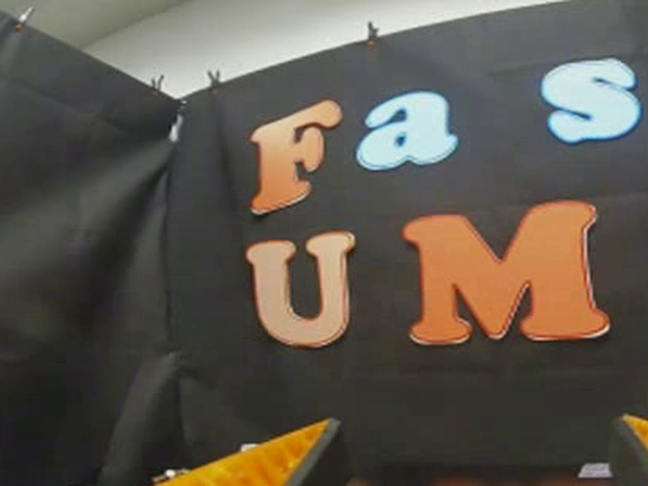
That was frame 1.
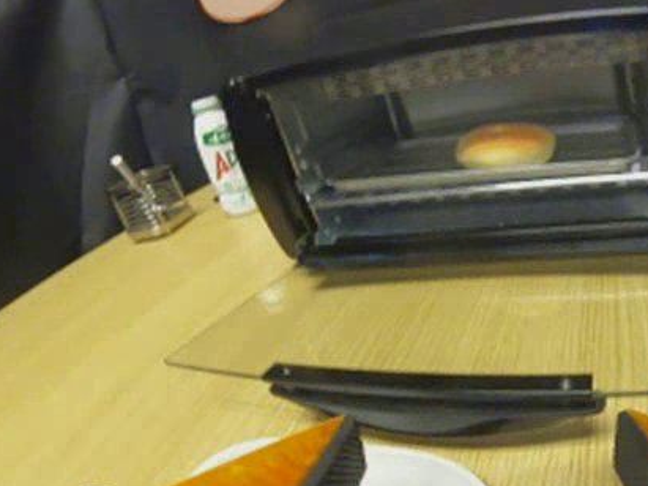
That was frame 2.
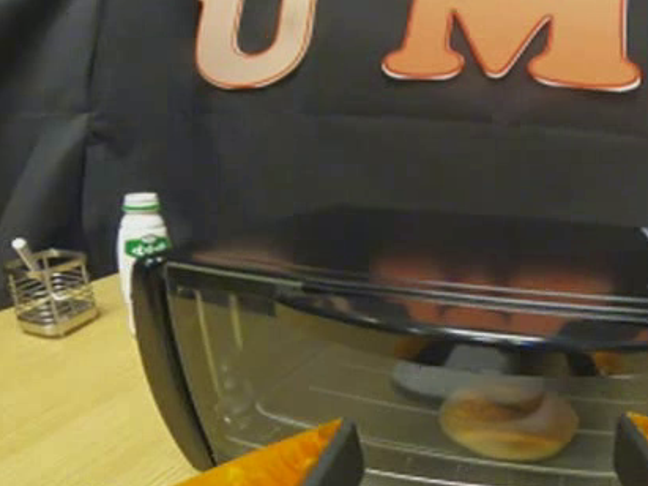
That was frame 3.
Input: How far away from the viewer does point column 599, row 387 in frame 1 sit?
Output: 27.5 inches
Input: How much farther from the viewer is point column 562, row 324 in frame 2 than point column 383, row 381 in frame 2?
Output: 1.6 inches
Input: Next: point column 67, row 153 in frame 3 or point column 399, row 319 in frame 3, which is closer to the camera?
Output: point column 399, row 319 in frame 3
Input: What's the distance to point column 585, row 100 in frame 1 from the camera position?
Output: 30.9 inches
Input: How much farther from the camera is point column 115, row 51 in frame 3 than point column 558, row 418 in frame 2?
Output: 31.0 inches
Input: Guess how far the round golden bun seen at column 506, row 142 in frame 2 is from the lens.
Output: 13.5 inches
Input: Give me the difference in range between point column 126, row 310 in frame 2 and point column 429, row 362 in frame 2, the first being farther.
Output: 8.8 inches
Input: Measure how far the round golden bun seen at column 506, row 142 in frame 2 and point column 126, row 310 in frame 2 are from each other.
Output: 16.0 inches
